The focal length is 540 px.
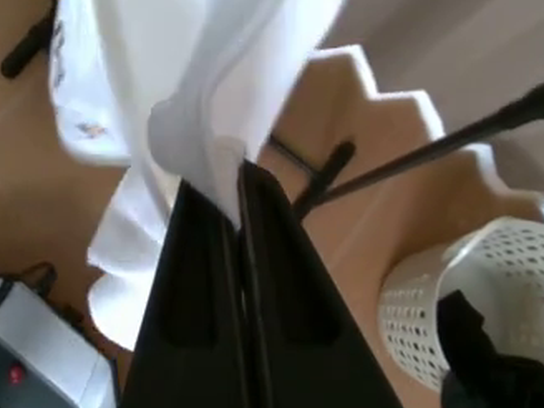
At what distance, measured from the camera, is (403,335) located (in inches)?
46.53

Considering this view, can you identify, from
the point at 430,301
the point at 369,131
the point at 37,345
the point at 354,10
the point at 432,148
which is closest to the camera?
the point at 432,148

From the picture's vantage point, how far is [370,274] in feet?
4.450

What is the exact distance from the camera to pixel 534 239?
117.4cm

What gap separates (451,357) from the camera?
3.745 feet

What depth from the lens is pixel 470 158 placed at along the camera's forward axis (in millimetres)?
1458

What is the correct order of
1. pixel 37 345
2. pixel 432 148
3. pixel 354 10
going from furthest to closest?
pixel 354 10 → pixel 37 345 → pixel 432 148

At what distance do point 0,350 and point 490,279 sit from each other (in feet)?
3.655

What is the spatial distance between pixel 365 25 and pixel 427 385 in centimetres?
81.8

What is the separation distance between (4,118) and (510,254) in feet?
3.913

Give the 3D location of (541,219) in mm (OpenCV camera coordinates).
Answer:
(668, 39, 1474)

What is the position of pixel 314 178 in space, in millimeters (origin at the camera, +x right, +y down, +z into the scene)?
(97, -63, 1339)

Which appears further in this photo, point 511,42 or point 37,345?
point 511,42

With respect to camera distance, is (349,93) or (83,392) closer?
(83,392)

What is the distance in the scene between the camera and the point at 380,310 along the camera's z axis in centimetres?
131.2

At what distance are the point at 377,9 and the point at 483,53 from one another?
234mm

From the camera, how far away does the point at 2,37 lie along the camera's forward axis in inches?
47.49

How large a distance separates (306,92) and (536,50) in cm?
49.9

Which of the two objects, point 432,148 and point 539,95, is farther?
point 432,148

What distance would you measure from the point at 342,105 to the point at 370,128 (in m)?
0.091

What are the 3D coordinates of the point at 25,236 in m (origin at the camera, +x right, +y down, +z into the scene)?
(-0.562, 0.075, 1.167)

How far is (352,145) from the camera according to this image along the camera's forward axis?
1.362m

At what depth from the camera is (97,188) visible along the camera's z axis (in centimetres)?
122.1
